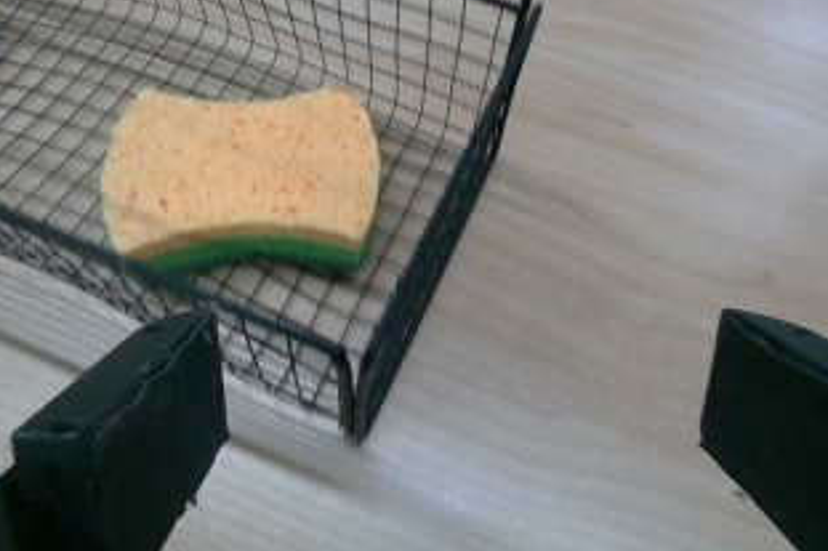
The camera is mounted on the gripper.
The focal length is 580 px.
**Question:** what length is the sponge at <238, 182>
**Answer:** 10.1 cm, roughly.

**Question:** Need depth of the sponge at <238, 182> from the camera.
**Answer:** The camera is 21.4 cm from the sponge at <238, 182>.

